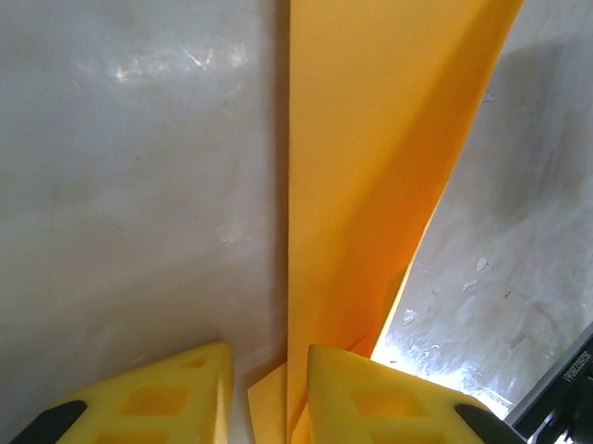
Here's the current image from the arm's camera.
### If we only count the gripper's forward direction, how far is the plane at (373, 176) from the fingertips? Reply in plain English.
Moving straight along its axis, the tool tip reaches the level of the plane at (373, 176) after 29 mm.

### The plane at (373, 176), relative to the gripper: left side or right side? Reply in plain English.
The plane at (373, 176) is positioned to the gripper's right.

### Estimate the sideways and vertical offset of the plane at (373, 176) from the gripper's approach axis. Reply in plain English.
To line the gripper up with the plane at (373, 176) in its own frame, it should move 27 mm right and 37 mm up.

